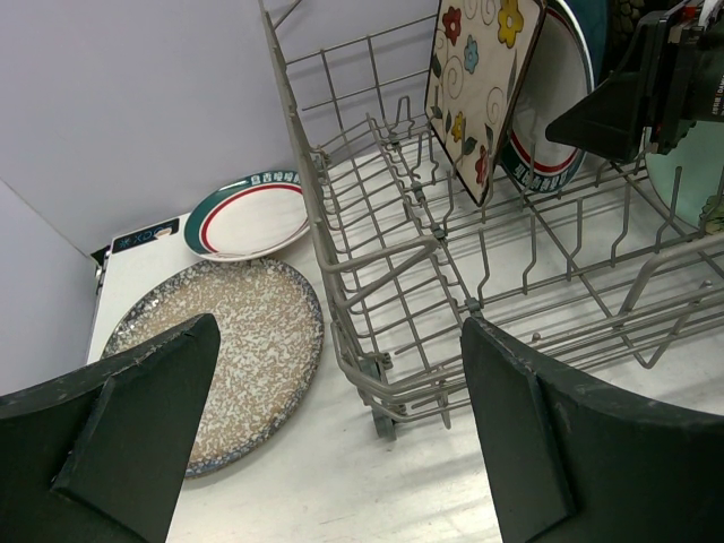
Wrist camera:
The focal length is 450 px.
The cream flowered square plate at (487, 39), left or right of the fingertips, and how much?
[A] right: 13.4 cm
[B] left: 13.4 cm
A
The dish rack at (589, 270), left or right of the fingertips, and how much?
[A] right: 24.9 cm
[B] left: 24.9 cm
A
The speckled plate at (263, 302), left or right of the fingertips, and how much?
[A] right: 10.5 cm
[B] left: 10.5 cm
B
tcp to the speckled plate at (263, 302) along the approach axis, how far
[A] 23.1 cm
[B] 14.9 cm
A
